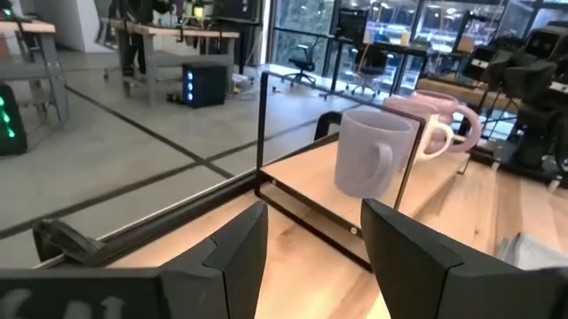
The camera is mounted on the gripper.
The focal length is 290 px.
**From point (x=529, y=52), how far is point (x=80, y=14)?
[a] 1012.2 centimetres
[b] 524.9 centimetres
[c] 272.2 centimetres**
[b] 524.9 centimetres

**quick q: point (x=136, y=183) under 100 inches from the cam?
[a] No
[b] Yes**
[b] Yes

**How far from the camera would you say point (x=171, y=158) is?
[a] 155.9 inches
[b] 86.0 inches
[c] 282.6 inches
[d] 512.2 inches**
[b] 86.0 inches

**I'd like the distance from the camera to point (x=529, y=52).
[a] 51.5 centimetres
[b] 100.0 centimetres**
[a] 51.5 centimetres

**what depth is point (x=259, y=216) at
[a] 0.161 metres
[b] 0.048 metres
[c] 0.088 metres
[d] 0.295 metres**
[c] 0.088 metres

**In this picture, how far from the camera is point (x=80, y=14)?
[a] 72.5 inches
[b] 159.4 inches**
[b] 159.4 inches

